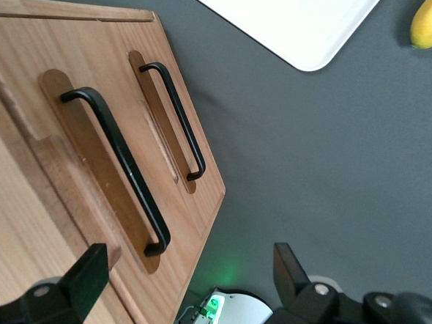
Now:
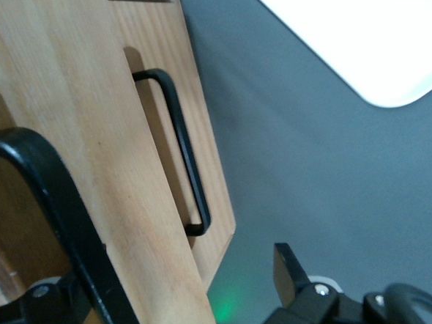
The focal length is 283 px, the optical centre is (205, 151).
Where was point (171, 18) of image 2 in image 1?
[156, 32]
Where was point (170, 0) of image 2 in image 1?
[153, 20]
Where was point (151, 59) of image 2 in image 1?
[148, 59]
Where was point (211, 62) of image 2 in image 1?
[188, 61]
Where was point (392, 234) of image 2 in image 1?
[338, 165]
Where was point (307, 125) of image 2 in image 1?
[263, 95]
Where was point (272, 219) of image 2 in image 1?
[252, 174]
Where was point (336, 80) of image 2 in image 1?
[276, 59]
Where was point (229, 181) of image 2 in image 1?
[215, 151]
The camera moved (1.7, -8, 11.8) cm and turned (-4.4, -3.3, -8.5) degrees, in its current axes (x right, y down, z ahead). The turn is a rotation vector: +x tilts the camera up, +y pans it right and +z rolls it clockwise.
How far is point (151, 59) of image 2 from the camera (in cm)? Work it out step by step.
In image 1: (148, 59)
Lens distortion: small
Without the rotation = (148, 59) rotated by (4.4, 3.3, 8.5) degrees = (179, 29)
Parallax in y = 29 − 59 = -30 px
Pixels from centre = 29 − 151 = -122 px
Depth = (focal length × move down − pixels from centre × move ahead) ÷ parallax = (283 × (-8) − (-122) × 11.8) ÷ (-30) = (-2264 − (-1439.6)) ÷ (-30) = -824.4 ÷ (-30) = 27.5 cm
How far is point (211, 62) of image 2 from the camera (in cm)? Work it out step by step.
In image 1: (188, 61)
Lens distortion: small
Without the rotation = (188, 61) rotated by (4.4, 3.3, 8.5) degrees = (220, 36)
Parallax in y = 36 − 62 = -26 px
Pixels from centre = 36 − 151 = -115 px
Depth = (focal length × move down − pixels from centre × move ahead) ÷ parallax = (283 × (-8) − (-115) × 11.8) ÷ (-26) = (-2264 − (-1357)) ÷ (-26) = -907 ÷ (-26) = 34.9 cm
